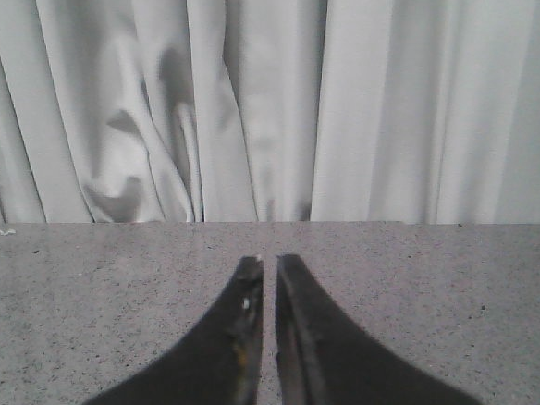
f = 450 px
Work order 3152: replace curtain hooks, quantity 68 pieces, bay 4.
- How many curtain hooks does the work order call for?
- 68 pieces
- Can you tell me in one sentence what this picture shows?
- A bare, speckled grey surface stretches back to a pale, folded curtain, with the blurry dark tips of a gripper at the bottom of the view.
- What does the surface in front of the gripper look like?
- Flat, grey and finely speckled
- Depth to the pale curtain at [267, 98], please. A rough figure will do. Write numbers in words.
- six hundred twelve millimetres
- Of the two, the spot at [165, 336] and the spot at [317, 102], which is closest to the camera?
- the spot at [165, 336]
